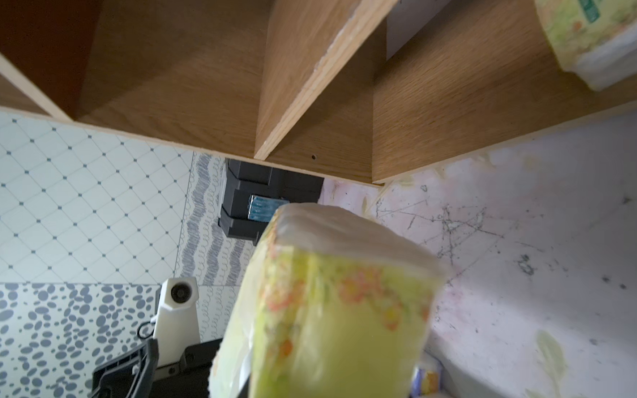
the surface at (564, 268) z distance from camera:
15.5 cm
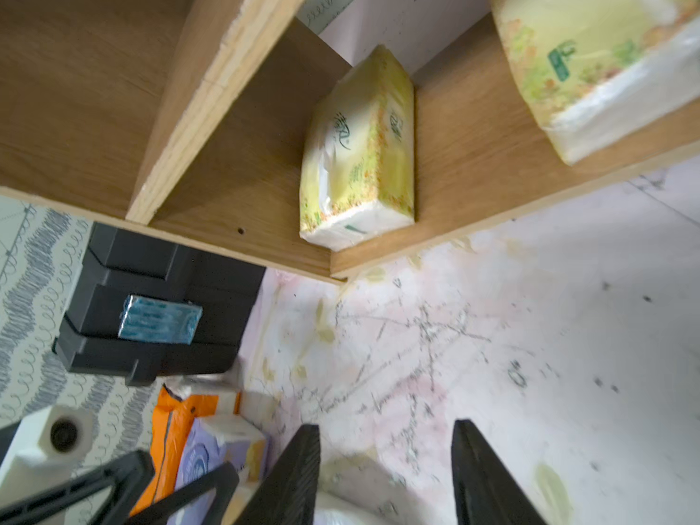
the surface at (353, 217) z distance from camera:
22.0 cm
